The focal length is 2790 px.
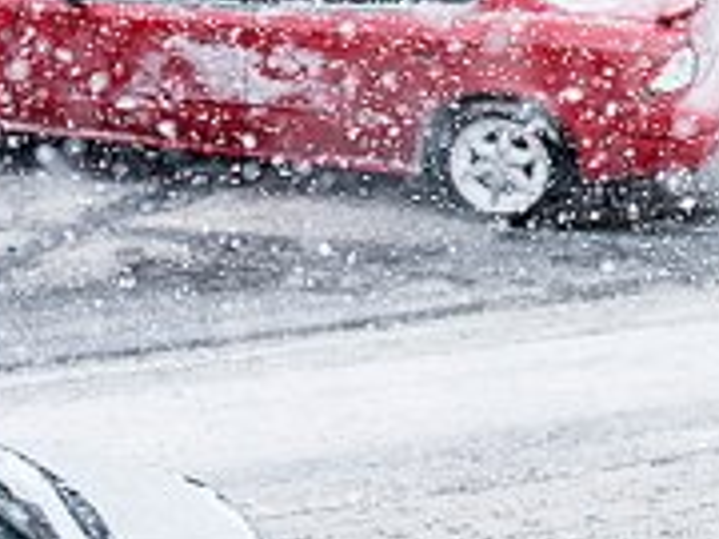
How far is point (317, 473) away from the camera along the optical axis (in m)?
11.0

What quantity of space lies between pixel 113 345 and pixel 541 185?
224 centimetres

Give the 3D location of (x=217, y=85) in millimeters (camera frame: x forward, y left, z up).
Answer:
(12882, 649, 842)

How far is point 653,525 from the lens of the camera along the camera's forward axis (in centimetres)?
1061

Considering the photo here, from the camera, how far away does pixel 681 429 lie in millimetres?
11269

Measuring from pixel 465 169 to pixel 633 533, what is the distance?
2840 mm

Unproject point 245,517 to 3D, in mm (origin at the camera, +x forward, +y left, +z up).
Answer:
(10617, 431, -939)

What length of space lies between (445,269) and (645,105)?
1171 millimetres

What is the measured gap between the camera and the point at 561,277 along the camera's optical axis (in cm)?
1253

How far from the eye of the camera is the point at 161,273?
41.1 ft

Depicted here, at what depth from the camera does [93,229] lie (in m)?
12.9

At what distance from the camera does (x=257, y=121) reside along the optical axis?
1294 centimetres

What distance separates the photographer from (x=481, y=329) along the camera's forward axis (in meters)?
12.1

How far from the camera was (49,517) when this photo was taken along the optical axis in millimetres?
9153

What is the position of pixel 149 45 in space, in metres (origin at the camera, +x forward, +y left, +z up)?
(12.83, 0.95, 1.02)

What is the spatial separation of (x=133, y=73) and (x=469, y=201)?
1.66 metres
